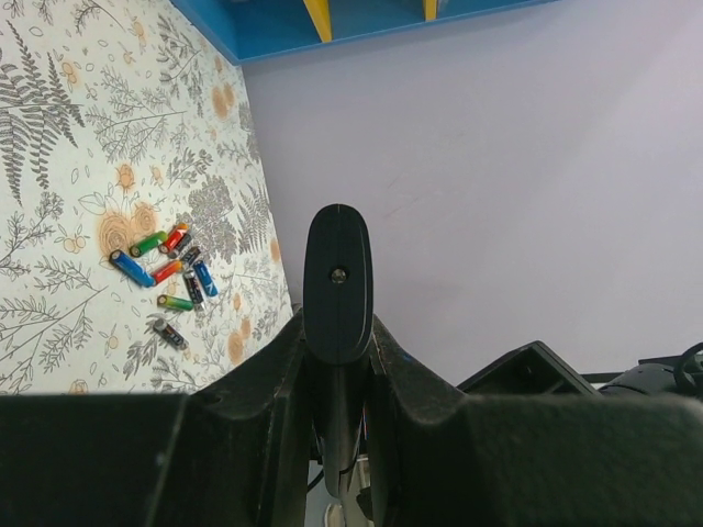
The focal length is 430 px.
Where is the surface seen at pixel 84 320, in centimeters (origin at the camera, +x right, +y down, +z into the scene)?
(-17.5, 3.5, 28.8)

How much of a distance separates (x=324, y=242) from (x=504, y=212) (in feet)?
2.167

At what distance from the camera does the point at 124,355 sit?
324mm

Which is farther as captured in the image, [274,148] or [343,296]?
[274,148]

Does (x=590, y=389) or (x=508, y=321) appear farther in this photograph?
(x=508, y=321)

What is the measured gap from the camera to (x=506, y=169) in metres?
0.669

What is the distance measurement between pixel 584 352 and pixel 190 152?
718mm

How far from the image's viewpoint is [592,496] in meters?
0.029

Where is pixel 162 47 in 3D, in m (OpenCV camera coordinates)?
(-0.178, -0.216, 0.419)

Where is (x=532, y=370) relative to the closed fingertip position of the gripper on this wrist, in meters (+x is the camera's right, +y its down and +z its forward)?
(0.092, 0.031, 0.056)

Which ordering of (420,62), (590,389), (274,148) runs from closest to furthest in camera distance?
(590,389) < (420,62) < (274,148)

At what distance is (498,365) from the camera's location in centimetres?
20.3

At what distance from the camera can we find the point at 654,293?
70.4 cm

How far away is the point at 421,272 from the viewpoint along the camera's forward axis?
747mm

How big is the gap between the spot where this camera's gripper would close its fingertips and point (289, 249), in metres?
0.619

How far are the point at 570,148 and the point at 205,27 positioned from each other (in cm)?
53.5

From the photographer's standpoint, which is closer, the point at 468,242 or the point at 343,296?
the point at 343,296

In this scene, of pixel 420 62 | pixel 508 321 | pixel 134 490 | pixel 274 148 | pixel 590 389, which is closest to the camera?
pixel 134 490

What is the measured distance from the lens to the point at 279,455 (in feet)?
0.186

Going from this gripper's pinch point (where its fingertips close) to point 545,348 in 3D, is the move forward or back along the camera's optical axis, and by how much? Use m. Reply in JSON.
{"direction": "forward", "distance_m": 0.058}

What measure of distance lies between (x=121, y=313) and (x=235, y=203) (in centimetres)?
26.2

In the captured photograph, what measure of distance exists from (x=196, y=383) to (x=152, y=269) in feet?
0.404

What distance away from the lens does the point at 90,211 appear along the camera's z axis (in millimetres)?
304

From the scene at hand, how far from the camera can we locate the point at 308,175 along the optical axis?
0.713 meters

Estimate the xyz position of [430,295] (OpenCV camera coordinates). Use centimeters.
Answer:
(15.3, 5.0, 75.9)

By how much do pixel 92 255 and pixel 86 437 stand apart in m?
0.314

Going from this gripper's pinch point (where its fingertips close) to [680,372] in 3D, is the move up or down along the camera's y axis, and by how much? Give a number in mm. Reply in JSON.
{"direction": "down", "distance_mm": 46}
